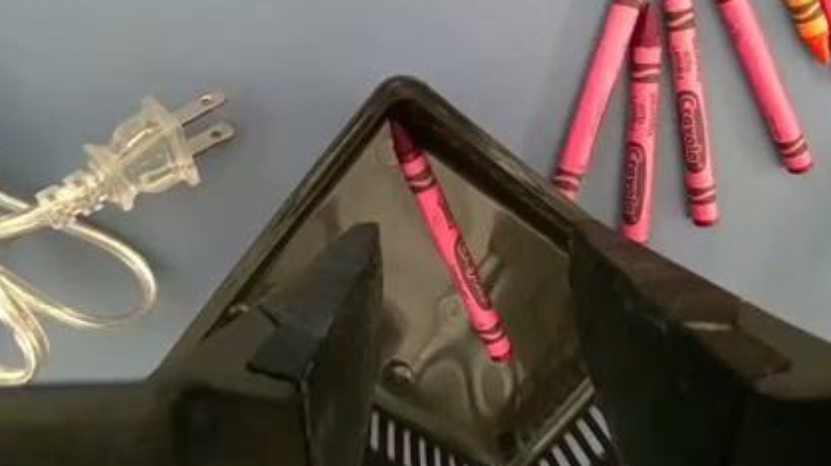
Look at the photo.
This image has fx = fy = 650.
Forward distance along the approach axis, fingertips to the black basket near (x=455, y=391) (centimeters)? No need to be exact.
9 cm
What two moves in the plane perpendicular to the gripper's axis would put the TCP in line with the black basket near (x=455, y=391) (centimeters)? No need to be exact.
Right 1 cm and down 11 cm
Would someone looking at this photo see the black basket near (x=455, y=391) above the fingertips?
No
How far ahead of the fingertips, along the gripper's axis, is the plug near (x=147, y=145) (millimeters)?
67 mm
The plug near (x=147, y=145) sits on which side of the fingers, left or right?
Left
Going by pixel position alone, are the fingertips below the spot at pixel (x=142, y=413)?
No
